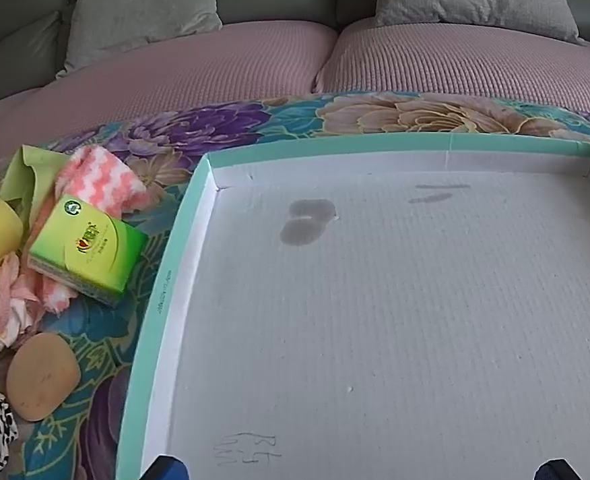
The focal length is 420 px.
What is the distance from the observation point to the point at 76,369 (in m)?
0.194

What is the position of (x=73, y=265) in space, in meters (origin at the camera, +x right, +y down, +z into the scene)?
(-0.124, 0.007, 0.208)

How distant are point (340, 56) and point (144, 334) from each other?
0.561m

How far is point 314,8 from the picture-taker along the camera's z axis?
0.887 meters

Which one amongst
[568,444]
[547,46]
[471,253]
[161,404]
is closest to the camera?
[568,444]

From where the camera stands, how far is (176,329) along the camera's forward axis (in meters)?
0.201

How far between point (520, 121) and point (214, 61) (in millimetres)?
449

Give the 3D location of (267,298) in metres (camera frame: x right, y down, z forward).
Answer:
(-0.014, 0.030, 0.211)

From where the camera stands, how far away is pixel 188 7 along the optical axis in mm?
781

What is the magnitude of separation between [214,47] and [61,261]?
0.575 meters

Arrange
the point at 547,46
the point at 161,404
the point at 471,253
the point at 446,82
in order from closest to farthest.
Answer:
the point at 161,404, the point at 471,253, the point at 446,82, the point at 547,46

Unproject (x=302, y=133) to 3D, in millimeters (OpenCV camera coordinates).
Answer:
(4, -92, 349)

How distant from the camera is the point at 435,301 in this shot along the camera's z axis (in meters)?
0.193

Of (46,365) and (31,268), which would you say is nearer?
(46,365)

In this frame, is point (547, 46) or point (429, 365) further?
point (547, 46)

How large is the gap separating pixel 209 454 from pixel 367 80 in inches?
18.35

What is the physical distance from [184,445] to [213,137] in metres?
0.280

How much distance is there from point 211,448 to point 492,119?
0.354 m

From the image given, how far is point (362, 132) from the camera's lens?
33.9 centimetres

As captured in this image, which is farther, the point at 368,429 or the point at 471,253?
the point at 471,253

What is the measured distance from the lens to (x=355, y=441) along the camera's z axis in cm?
14.8

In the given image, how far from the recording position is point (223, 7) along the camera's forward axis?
0.858 metres

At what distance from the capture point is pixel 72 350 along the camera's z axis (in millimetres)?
213
